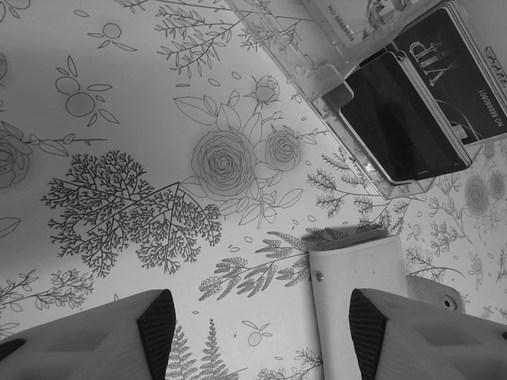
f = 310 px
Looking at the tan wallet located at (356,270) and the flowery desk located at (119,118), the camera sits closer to the flowery desk.
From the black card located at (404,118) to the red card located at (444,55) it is 3.9 centimetres.
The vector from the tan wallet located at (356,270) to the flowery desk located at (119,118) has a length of 16.3 centimetres.
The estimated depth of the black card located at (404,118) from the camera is 19.3 centimetres.
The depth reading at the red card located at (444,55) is 17.3 centimetres.
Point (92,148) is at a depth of 14.8 centimetres.
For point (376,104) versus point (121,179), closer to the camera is point (121,179).
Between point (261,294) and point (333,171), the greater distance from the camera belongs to point (333,171).
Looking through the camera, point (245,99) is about 18.8 centimetres away.
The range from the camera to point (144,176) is 15.8 centimetres.
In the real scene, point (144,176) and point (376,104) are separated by 14.6 centimetres, point to point.
